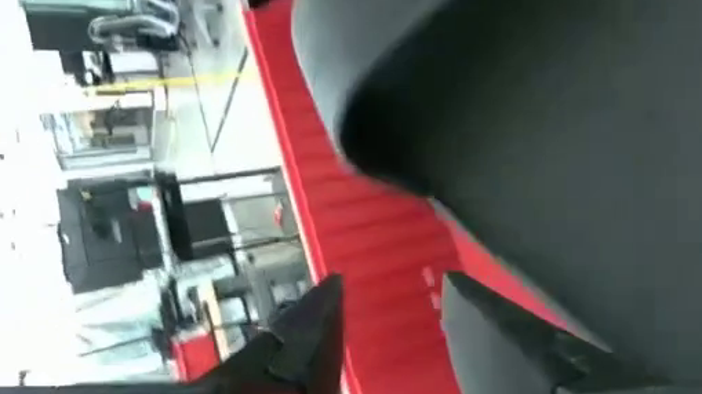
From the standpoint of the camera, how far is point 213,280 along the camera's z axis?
2.666 meters

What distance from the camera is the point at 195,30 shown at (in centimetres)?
487.4

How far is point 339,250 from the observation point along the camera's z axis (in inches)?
20.21

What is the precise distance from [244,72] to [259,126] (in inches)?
19.74

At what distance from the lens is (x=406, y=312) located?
20.78 inches

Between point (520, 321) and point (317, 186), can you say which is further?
point (317, 186)

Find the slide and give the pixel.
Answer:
[567,135]

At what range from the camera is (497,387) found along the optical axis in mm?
74

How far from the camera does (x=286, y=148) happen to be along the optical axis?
53.5 cm

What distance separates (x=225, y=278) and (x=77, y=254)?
32.09 inches

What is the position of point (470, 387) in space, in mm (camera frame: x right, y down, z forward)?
(23, 37, 85)

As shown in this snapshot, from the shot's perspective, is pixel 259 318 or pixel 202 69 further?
pixel 202 69

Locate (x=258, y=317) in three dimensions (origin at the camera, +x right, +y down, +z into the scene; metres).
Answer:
(-0.569, 0.743, 2.722)

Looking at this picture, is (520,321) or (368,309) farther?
(368,309)

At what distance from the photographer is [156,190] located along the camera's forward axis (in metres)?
2.590

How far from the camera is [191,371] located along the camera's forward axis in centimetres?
244.6

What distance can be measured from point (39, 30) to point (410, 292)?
5659 mm

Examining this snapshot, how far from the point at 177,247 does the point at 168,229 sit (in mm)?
134
